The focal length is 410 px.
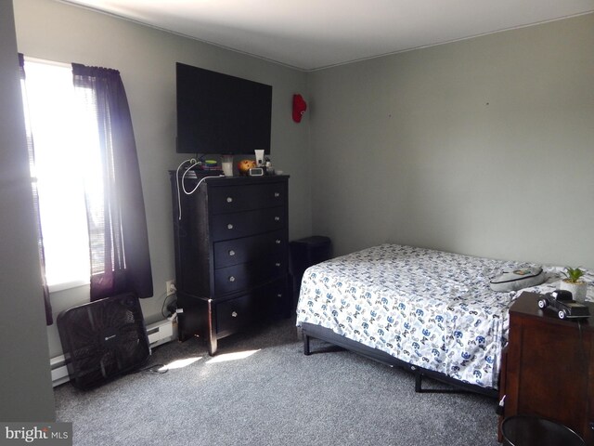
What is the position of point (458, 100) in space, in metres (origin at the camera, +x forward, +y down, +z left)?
(3.48, -1.03, -1.37)

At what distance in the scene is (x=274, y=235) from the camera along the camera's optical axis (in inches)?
137

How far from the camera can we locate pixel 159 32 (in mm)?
3084

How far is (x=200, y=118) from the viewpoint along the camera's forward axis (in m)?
3.04

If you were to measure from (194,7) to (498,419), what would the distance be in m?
3.01

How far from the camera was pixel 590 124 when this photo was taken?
2.92 meters

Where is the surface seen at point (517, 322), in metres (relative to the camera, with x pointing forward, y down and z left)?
(1.90, 0.46, -1.02)

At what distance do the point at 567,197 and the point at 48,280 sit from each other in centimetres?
367

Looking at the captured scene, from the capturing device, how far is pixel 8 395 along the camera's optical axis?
0.95 metres

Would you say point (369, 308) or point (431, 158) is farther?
point (431, 158)

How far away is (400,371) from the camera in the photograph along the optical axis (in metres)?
2.79

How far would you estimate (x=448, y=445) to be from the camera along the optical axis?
6.74ft

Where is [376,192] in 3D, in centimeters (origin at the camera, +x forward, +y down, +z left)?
(407, -30, -78)

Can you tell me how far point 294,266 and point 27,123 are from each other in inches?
104

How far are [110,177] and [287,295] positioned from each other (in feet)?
5.71

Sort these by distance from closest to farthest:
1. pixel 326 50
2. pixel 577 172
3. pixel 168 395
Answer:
pixel 168 395 → pixel 577 172 → pixel 326 50

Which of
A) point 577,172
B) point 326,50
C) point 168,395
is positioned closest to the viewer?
point 168,395

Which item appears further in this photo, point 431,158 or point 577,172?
point 431,158

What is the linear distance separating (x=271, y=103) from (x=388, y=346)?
2260 millimetres

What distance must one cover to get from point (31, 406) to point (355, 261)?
8.56ft

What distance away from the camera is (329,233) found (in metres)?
4.47

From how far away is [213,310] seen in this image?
10.00 ft

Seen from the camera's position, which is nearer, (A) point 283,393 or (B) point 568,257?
(A) point 283,393
